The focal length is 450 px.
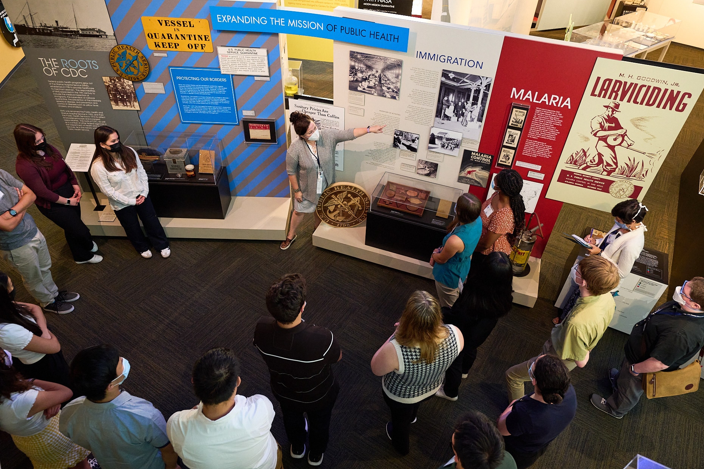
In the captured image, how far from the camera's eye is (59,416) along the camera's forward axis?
2.19 metres

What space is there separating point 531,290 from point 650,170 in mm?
1394

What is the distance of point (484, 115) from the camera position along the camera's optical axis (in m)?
3.95

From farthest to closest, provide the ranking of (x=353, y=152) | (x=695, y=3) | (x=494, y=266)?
(x=695, y=3) → (x=353, y=152) → (x=494, y=266)

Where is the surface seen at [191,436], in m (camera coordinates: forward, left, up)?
(1.87, 0.68, -0.86)

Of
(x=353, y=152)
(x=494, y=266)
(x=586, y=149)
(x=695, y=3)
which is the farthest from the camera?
(x=695, y=3)

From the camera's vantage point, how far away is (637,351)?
3.11m

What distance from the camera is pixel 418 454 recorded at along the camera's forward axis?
3.17 meters

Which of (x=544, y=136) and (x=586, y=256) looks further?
(x=544, y=136)

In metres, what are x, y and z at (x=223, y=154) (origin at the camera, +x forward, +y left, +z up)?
(4.99, 1.44, 0.90)

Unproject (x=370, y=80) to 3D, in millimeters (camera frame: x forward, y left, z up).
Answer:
(4160, -174, 1434)

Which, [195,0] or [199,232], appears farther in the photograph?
[199,232]

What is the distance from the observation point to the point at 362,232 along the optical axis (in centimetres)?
482

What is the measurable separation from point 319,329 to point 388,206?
237cm

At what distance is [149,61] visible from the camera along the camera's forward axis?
4.34m

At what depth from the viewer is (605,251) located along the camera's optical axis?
3.45m

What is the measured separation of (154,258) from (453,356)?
349 cm

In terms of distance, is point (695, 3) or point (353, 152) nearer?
point (353, 152)

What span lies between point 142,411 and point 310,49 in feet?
25.9

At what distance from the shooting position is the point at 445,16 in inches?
223

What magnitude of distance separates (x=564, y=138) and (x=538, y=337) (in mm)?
1748

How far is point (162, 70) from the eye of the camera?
14.4 feet

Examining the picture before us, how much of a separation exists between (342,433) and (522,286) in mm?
2185
